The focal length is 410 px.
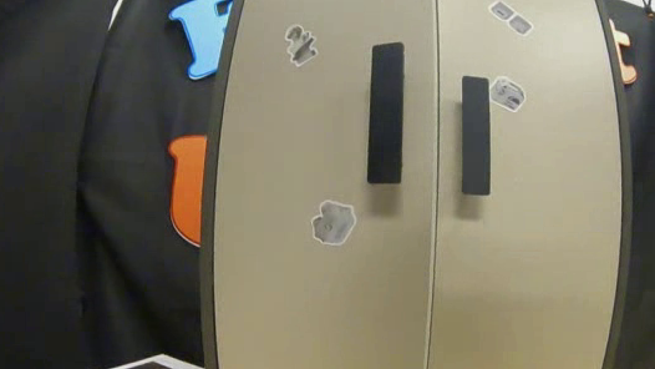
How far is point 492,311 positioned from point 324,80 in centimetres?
32.3

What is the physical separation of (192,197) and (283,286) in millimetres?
740

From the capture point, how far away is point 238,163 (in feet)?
1.388

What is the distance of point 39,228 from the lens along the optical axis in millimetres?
887

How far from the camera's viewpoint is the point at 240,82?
44.4 centimetres

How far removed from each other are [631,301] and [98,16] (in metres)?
1.977

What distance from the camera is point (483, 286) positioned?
1.223 feet

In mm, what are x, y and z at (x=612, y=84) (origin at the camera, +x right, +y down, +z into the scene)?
(349, -157, 394)

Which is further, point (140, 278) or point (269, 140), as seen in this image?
point (140, 278)

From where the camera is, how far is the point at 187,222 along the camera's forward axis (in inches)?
40.56

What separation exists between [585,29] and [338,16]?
317 millimetres

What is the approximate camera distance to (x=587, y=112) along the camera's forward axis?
0.389 m

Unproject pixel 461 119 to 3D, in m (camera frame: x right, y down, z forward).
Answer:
(0.134, -0.078, 0.386)

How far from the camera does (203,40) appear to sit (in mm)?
1113

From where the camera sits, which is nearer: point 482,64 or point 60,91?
point 482,64

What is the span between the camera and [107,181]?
105.7cm

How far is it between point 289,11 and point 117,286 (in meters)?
0.991

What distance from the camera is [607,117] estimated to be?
15.31 inches

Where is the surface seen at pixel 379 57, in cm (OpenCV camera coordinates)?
(4.7, -14.1, 36.9)

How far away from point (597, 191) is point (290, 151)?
34.5cm

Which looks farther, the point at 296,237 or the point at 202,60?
the point at 202,60
